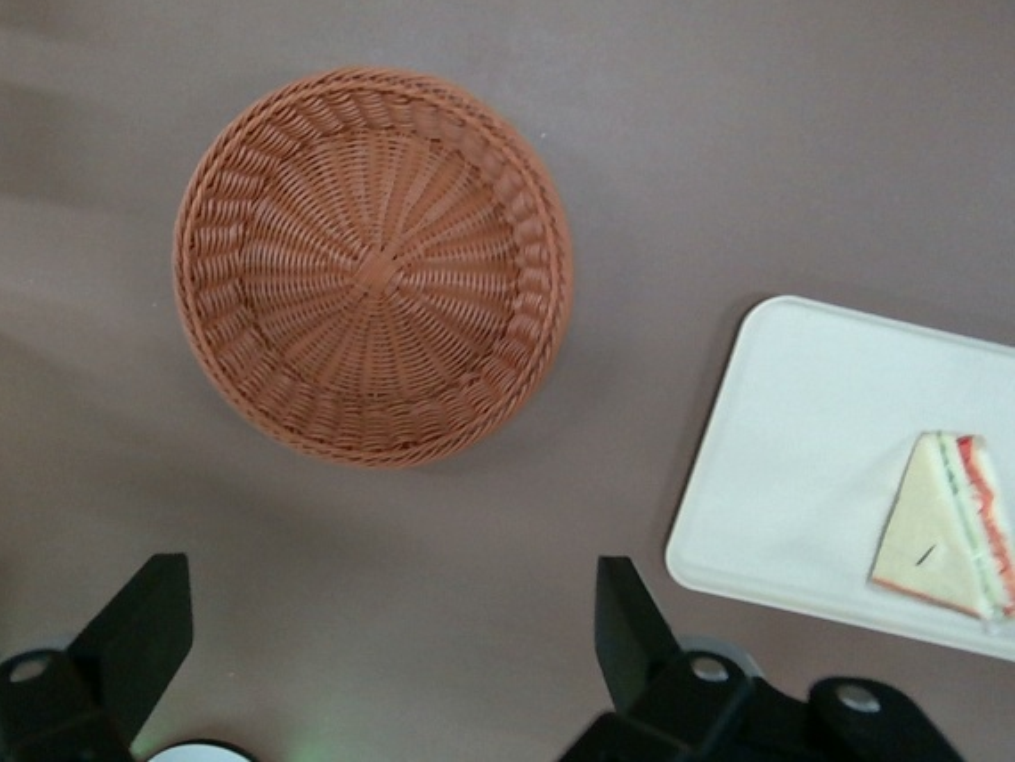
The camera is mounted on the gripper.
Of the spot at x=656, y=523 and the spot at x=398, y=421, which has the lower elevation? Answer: the spot at x=656, y=523
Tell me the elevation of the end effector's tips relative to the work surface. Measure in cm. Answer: 40.7 cm
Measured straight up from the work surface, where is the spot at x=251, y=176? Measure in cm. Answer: 2.6 cm
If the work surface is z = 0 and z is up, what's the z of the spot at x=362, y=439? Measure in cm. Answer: 4.1 cm
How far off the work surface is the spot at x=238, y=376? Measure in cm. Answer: 4.4 cm
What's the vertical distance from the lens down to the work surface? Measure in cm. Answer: 55.4 cm
